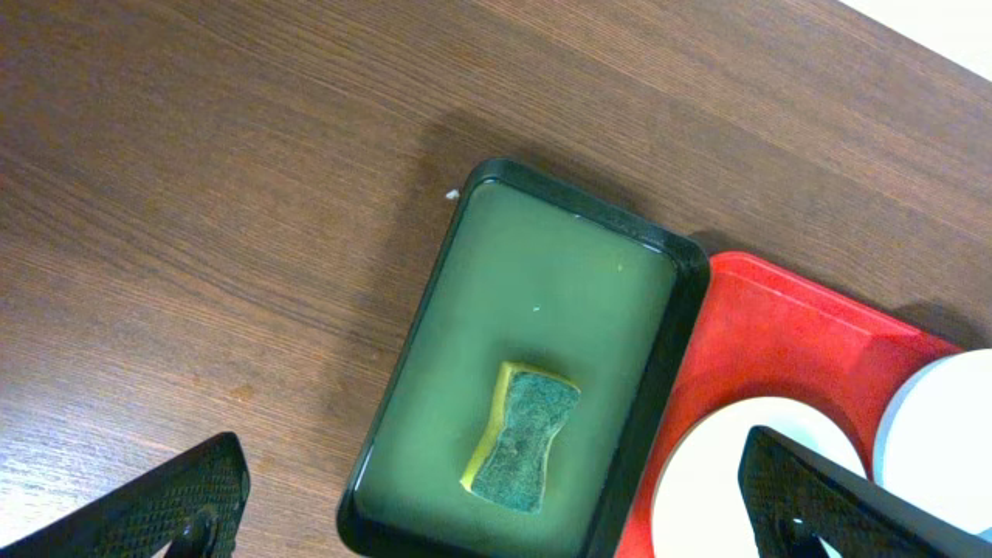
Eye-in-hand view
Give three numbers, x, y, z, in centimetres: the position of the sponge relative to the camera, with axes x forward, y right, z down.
(34.5, 2.6, 8.0)
